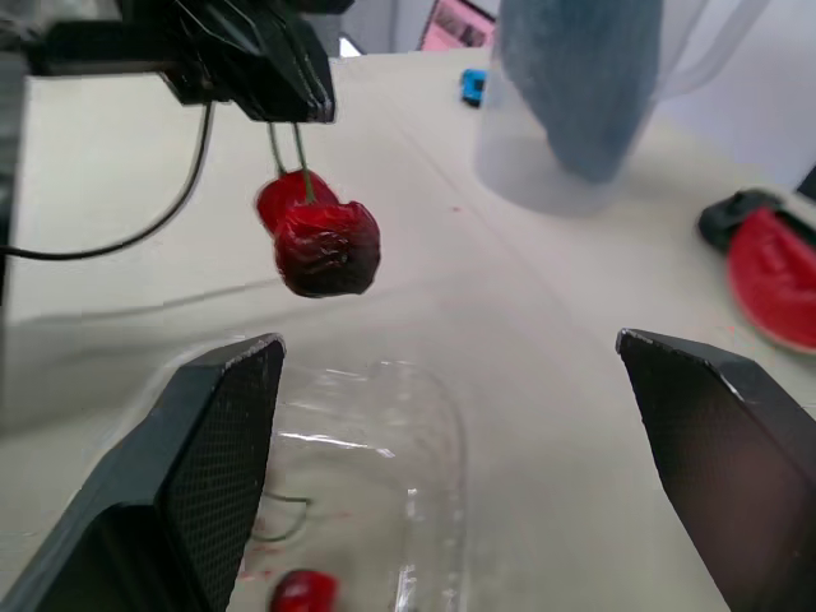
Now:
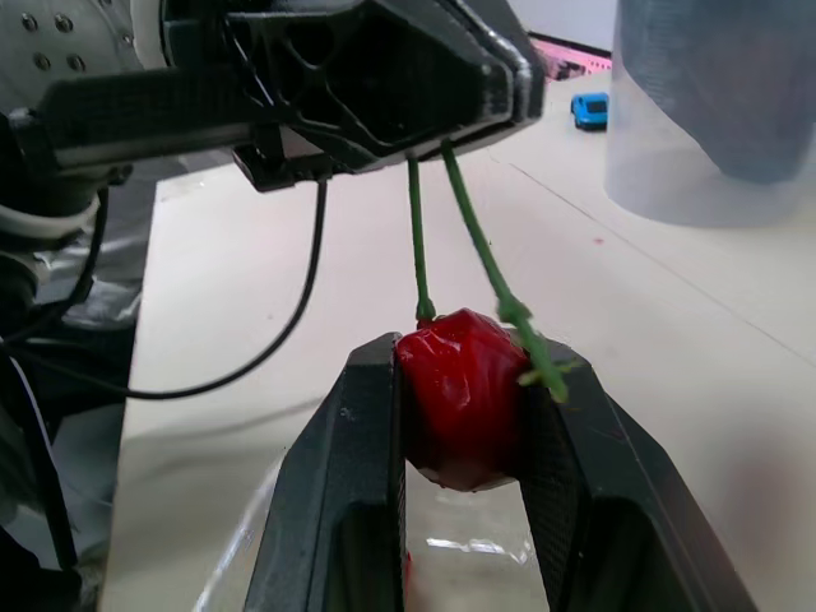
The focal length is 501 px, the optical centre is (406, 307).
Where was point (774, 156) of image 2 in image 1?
[597, 161]
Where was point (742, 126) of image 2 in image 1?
[577, 134]
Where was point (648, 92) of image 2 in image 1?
[513, 88]
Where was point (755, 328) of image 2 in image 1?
[552, 293]
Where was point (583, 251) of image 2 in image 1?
[442, 215]
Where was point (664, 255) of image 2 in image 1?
[505, 228]
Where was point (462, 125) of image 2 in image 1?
moved
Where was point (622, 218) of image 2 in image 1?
[481, 191]
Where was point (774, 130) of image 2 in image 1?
[599, 141]
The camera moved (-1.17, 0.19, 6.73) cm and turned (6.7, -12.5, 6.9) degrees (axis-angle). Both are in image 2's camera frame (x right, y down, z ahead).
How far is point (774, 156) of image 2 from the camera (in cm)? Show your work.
Same point in image 1: (597, 161)
Lens distortion: too large to triangulate
Depth by eye ≈ 37.5 cm
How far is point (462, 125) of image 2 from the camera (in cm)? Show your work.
Same point in image 1: it moved, so can't triangulate
Depth by eye ≈ 6.2 cm
